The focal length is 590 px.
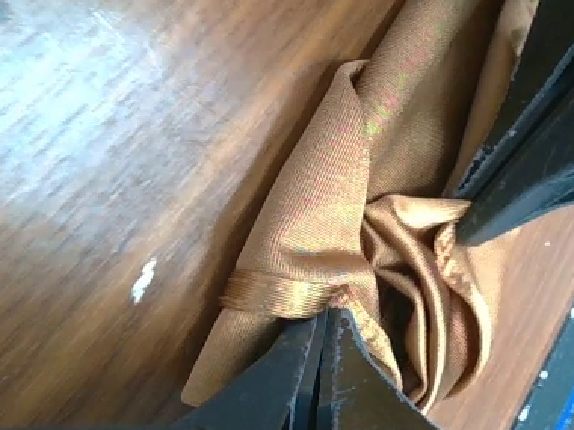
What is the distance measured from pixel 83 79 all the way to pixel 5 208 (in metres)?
0.025

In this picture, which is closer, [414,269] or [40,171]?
[40,171]

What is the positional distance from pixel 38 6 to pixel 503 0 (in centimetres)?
13.6

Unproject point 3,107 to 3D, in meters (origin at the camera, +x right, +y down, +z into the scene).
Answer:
(-0.043, -0.017, 0.096)

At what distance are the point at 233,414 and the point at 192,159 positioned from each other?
5.7 centimetres

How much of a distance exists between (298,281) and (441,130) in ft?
0.239

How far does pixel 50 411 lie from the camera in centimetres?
11.3

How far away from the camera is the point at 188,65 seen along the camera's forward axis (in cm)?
11.6

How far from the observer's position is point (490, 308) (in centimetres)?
17.4

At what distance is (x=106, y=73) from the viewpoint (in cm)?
10.6

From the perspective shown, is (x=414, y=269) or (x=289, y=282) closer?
(x=289, y=282)

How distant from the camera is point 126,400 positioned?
0.124 metres

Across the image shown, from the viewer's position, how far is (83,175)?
107 mm

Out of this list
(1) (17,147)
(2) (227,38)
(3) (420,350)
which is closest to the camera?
(1) (17,147)

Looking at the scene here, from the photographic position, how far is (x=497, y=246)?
17.9 cm

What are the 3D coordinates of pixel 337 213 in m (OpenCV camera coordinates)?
(0.012, 0.000, 0.136)

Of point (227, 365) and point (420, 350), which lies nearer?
point (227, 365)

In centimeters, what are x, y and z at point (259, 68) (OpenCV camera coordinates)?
(-0.6, -3.1, 12.7)

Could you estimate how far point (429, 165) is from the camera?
17.1 centimetres

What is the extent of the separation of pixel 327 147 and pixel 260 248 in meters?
0.028

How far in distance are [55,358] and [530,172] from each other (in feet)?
0.363

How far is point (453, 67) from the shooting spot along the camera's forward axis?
16.7 cm

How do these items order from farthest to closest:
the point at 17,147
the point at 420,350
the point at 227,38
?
the point at 420,350 > the point at 227,38 > the point at 17,147
